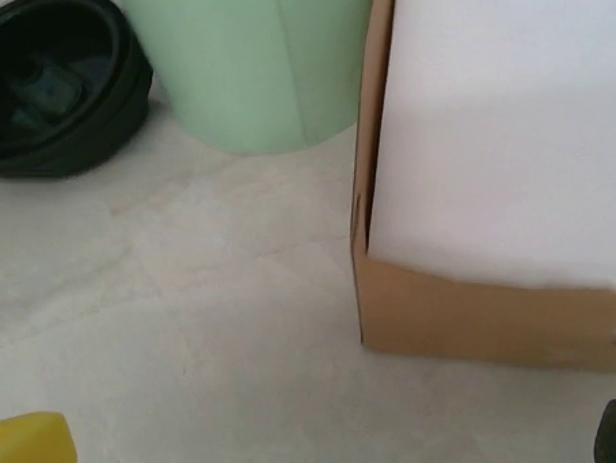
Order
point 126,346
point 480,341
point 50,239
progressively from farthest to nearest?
1. point 50,239
2. point 126,346
3. point 480,341

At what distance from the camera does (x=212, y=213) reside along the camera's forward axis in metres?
0.210

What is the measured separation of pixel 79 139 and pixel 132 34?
0.162 ft

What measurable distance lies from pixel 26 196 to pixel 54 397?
96mm

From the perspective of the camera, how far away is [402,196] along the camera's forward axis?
14.5 cm

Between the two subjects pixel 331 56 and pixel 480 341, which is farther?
pixel 331 56

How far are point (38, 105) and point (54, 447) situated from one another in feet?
0.612

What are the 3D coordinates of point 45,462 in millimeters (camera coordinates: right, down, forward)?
(-42, 37, 87)

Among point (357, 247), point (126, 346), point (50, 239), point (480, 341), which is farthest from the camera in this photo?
point (50, 239)

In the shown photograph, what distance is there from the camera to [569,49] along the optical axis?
16.7 cm

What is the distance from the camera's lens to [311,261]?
0.623ft

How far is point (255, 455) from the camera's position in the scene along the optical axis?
154 millimetres

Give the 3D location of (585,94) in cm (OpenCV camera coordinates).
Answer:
(8.3, -4.1, 15.5)

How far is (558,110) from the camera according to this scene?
152 mm

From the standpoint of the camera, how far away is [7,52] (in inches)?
9.59

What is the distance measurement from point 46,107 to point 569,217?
0.212 m

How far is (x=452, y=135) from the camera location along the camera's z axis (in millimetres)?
154

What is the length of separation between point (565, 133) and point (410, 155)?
1.71 inches

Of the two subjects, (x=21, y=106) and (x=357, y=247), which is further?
(x=21, y=106)

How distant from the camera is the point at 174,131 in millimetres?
240

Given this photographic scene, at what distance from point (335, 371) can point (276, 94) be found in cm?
10.4

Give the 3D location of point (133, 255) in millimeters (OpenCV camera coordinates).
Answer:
(-66, 9, 204)

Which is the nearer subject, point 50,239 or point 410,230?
point 410,230
